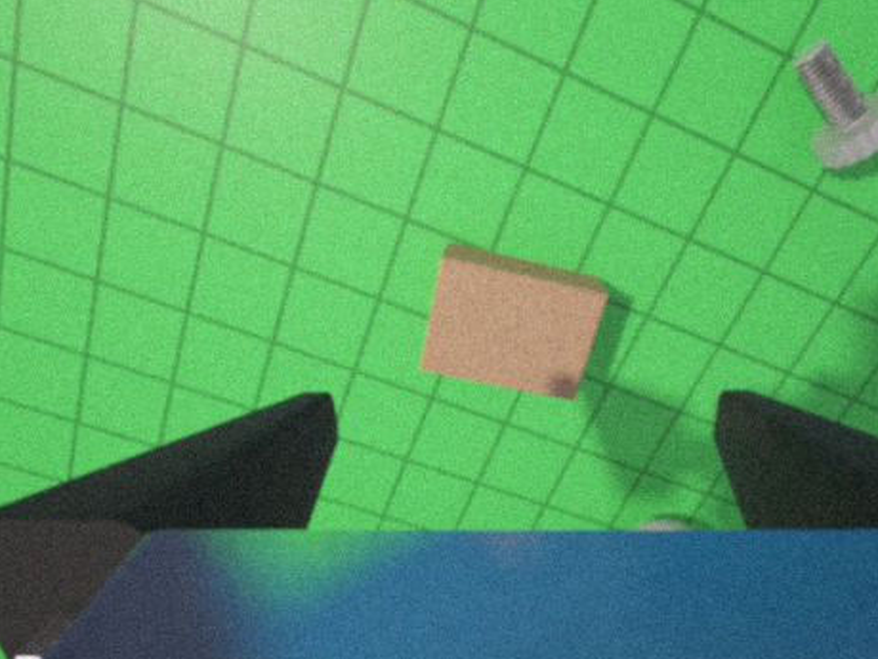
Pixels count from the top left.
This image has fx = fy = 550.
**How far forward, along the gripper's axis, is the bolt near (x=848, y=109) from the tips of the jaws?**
10cm

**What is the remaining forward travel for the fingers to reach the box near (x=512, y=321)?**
9cm

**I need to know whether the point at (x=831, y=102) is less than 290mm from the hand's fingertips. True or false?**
true

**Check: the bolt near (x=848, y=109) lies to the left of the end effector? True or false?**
false

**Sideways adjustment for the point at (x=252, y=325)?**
11cm to the left

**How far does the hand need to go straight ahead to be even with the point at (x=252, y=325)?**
11cm

